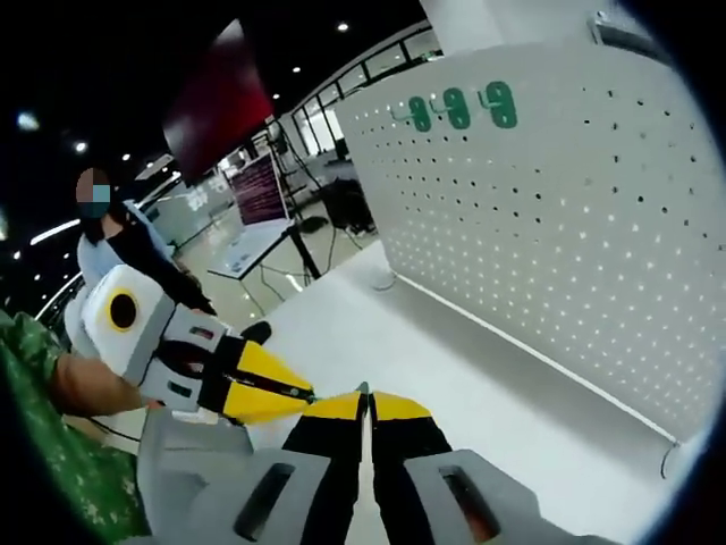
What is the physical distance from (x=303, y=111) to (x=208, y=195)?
3067 millimetres

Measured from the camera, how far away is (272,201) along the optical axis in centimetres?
70.9

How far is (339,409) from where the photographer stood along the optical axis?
84 mm

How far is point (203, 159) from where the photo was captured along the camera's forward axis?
1.928 feet

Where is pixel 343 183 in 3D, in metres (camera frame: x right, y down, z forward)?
(-0.261, -1.080, 2.493)

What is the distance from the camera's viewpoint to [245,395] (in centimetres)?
10.9

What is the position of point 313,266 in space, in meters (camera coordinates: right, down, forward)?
(-0.216, -0.060, 0.960)

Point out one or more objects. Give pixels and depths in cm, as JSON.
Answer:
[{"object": "big holed board", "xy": [567, 227], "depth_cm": 15.9}, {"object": "white table", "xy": [454, 341], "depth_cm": 35.5}]

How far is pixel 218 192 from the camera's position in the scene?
188.36 inches

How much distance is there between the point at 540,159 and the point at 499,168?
0.05 m

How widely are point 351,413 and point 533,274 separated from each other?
0.25 metres

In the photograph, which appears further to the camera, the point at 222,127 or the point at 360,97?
the point at 222,127

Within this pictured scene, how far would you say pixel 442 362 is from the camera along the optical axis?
0.33m

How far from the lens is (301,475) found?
4.5 cm

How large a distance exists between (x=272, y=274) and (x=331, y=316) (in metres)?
2.52

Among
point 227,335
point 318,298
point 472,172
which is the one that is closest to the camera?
point 227,335

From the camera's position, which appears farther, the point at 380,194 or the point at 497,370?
the point at 380,194

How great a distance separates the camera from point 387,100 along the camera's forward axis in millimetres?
240
